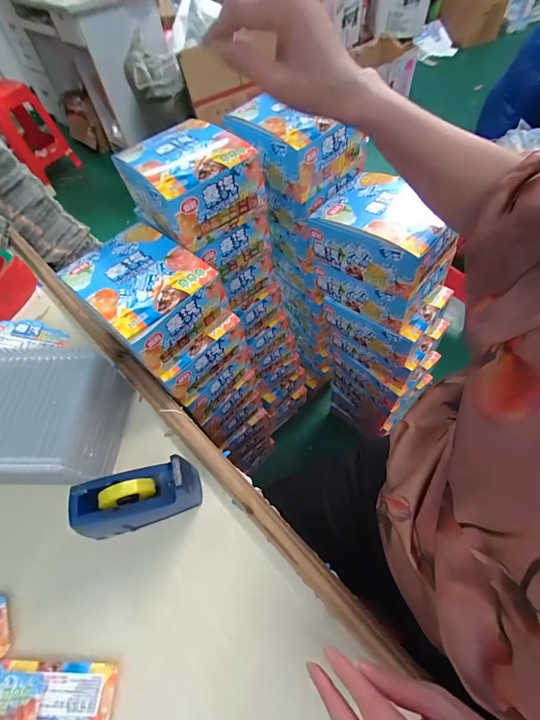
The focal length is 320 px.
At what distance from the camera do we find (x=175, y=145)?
1.530ft

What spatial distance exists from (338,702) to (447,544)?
140 mm

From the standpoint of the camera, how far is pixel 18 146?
6.170 ft

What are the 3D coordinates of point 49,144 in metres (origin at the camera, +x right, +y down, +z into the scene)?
(-1.366, -1.336, 1.953)

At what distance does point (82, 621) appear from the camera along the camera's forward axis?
1.167ft

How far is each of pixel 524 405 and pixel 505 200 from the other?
22.0 centimetres

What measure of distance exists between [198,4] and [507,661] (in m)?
2.37

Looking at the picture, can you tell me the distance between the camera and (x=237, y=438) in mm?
763

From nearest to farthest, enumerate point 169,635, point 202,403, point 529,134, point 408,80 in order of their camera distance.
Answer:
point 169,635 < point 202,403 < point 529,134 < point 408,80

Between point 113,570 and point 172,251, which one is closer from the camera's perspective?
point 113,570

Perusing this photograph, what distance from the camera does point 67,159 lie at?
2.09 m

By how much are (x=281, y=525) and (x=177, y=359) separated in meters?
0.27

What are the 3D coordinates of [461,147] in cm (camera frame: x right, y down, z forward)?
(18.0, -20.0, 29.7)

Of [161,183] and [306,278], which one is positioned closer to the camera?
[161,183]

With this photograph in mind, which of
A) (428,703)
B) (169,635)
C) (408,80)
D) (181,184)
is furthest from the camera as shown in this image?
(408,80)

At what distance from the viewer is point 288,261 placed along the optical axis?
0.73 m

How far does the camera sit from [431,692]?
0.23 meters

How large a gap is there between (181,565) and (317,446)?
2.369 ft

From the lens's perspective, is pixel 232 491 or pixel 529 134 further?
pixel 529 134

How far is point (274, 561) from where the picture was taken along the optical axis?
384 mm

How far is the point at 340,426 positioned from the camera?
3.503ft

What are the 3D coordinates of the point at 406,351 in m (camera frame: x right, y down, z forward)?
(0.263, -0.016, 0.609)

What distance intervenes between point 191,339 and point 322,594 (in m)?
0.36
